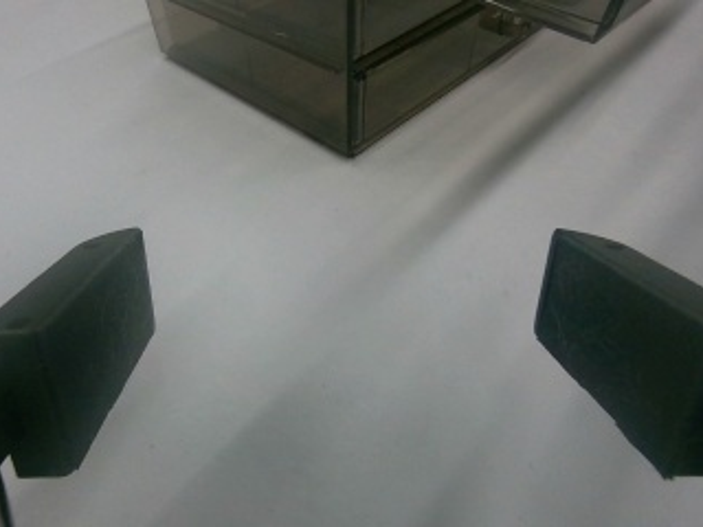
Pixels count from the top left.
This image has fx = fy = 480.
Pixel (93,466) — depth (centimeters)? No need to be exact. 11 cm.
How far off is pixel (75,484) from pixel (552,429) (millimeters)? 113 mm.
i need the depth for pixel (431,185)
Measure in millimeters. 176 mm.
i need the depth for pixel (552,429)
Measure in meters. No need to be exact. 0.12 m.
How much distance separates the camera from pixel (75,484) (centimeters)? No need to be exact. 10 cm.
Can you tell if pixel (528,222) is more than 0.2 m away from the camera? No.
